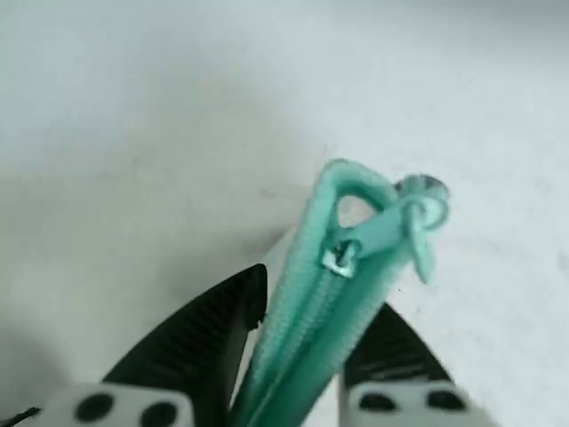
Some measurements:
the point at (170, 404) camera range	7 centimetres
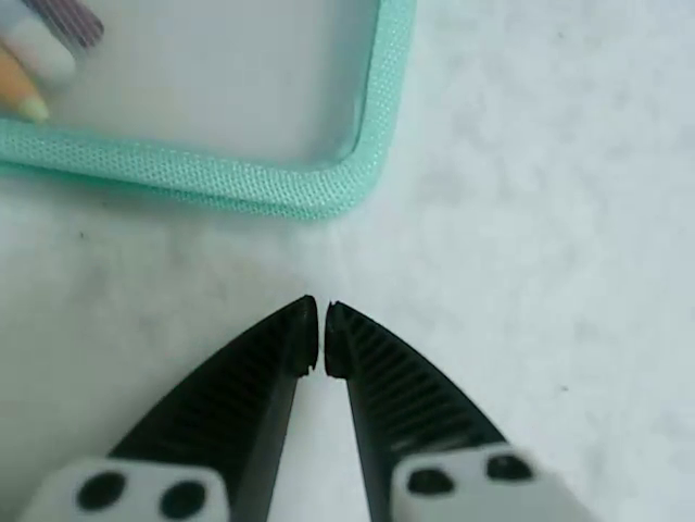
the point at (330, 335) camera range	12 centimetres
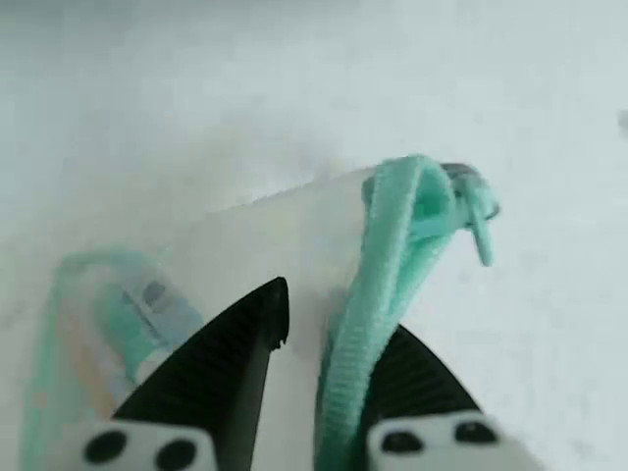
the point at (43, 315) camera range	22 centimetres
